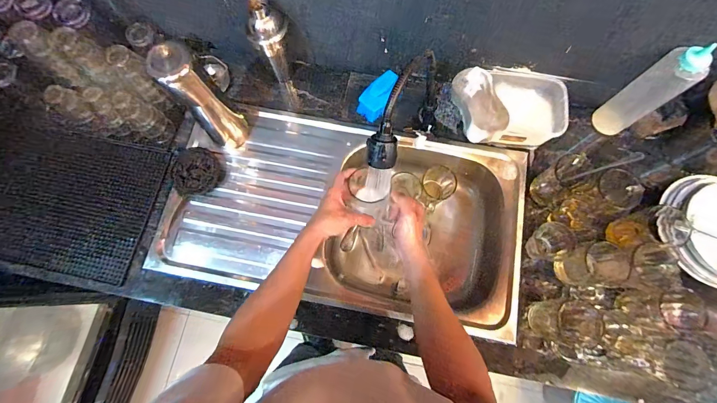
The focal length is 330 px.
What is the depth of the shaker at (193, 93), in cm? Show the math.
Edges: (153, 45), (246, 141)
Actual size ≈ 25.8 cm
Size in pixels = √((246 − 153)² + (141 − 45)²) = 134 px
Depth = focal length × actual size ÷ size in pixels = 330 × 25.8 ÷ 134 = 63.5 cm
